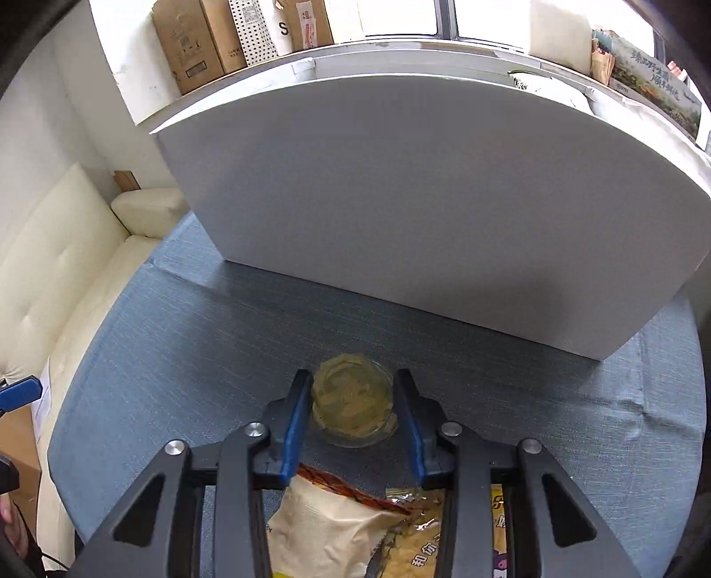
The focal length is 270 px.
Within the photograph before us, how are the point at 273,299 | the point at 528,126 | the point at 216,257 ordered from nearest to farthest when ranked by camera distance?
the point at 528,126
the point at 273,299
the point at 216,257

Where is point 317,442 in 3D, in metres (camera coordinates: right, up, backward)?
(-0.016, -0.065, -0.120)

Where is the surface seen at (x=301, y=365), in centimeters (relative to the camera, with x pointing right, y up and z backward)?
(-2.7, -3.1, -14.4)

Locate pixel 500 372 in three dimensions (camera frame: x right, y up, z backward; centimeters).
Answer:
(7.7, -3.3, -12.3)

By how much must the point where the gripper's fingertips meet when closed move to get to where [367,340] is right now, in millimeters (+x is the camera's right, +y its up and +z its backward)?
(8, 19, -17)

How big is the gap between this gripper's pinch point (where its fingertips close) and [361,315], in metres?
0.04

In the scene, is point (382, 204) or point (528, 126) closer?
point (528, 126)

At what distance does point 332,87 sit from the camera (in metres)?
0.06

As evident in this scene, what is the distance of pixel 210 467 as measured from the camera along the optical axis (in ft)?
0.21

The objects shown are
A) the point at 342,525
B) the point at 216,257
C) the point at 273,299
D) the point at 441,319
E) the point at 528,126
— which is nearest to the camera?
the point at 528,126

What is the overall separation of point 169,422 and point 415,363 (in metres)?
0.15

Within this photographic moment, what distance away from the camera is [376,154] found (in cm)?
8.1

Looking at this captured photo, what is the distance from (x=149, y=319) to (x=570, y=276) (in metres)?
0.28

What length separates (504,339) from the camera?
132mm

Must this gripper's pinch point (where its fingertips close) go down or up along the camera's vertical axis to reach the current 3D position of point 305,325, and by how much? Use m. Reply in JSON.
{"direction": "up", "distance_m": 0.026}

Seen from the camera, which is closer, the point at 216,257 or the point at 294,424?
the point at 294,424

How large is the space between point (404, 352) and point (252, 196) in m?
0.11

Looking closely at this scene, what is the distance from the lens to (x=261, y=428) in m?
0.08

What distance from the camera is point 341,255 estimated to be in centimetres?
13.8

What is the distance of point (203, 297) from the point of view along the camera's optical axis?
0.607 ft

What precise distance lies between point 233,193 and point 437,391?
14.6 cm

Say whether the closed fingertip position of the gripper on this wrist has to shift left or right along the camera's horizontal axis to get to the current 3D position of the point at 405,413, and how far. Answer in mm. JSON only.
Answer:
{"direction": "right", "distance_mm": 18}

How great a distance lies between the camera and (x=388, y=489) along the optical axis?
10.3 centimetres

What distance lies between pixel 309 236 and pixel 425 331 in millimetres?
79

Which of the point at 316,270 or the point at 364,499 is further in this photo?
the point at 316,270

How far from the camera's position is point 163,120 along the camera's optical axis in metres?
0.42

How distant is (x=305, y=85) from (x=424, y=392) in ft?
0.45
